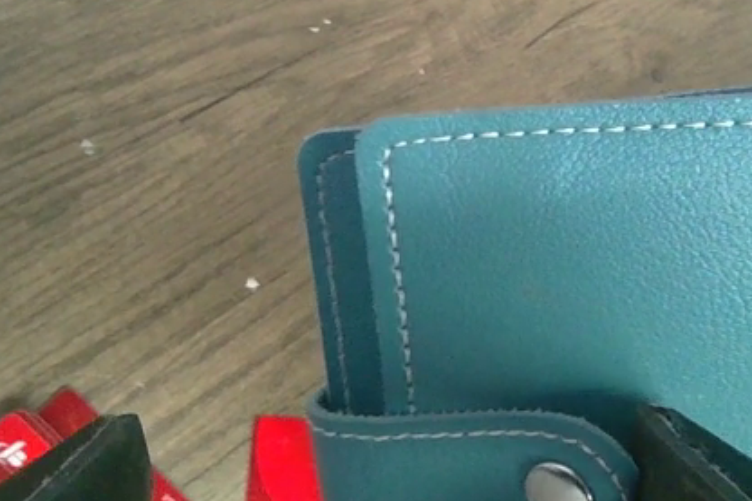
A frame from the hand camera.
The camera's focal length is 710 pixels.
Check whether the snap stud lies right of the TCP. yes
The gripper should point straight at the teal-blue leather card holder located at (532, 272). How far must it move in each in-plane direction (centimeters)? 1.7cm to the right, 2.8cm up
